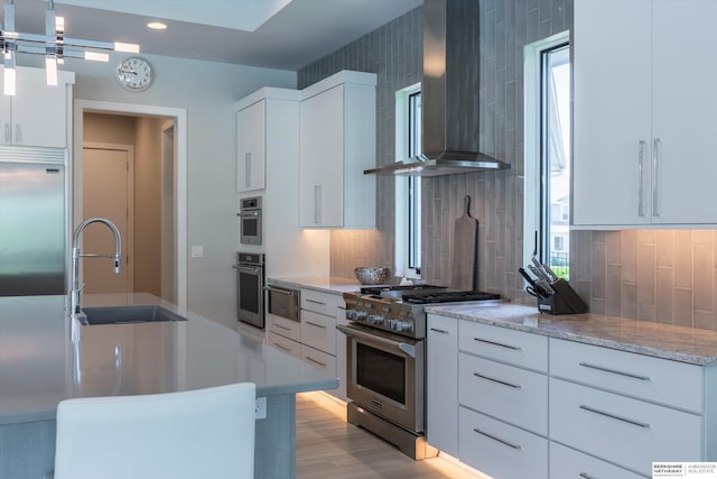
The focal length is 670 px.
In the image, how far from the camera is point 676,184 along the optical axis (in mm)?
2490

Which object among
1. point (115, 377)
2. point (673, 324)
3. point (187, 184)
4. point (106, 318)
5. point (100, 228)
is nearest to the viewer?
point (115, 377)

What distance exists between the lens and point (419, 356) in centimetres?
360

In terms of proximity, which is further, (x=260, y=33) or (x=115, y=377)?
(x=260, y=33)

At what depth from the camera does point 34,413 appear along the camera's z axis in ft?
4.73

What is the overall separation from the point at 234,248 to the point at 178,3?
226cm

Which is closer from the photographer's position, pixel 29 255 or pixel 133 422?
pixel 133 422

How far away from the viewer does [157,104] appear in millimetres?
5910

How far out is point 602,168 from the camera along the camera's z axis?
2.83 meters

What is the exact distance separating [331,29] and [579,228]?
2.96 meters

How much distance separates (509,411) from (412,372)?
712 millimetres

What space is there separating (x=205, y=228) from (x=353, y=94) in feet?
6.59

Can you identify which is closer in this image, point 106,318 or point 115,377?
point 115,377

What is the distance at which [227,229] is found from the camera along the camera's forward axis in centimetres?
626

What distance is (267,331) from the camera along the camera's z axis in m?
5.64

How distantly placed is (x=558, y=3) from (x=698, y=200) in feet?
4.90

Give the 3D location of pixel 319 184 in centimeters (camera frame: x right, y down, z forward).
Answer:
(-31, -44, 541)

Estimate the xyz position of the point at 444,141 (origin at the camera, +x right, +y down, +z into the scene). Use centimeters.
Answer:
(50, -56, 388)

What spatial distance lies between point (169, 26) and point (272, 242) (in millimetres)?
1878

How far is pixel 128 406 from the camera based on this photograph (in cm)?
132

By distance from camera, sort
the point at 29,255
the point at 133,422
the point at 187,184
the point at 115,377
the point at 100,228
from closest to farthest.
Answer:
the point at 133,422
the point at 115,377
the point at 29,255
the point at 187,184
the point at 100,228

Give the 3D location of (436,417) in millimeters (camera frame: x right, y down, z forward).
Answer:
(411, 940, 3541)

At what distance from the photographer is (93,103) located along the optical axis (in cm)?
562
